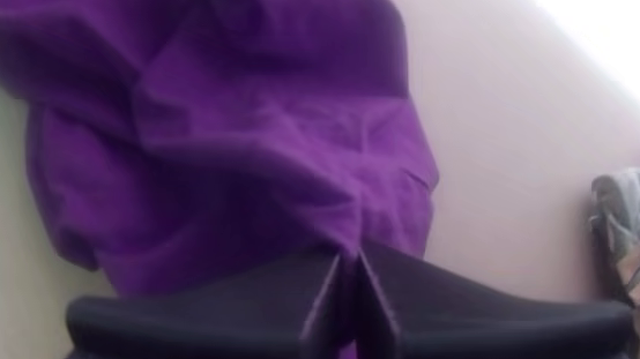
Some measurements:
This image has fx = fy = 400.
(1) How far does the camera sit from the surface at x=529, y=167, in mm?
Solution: 245 mm, roughly.
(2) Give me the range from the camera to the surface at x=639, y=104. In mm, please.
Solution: Close to 319 mm.
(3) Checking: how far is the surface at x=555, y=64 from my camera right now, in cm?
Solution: 29.6 cm.
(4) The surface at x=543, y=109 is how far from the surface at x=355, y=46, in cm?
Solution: Roughly 19.3 cm in a straight line.
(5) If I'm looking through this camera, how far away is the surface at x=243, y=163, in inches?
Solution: 4.6 in from the camera.
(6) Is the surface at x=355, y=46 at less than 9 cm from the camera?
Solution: no
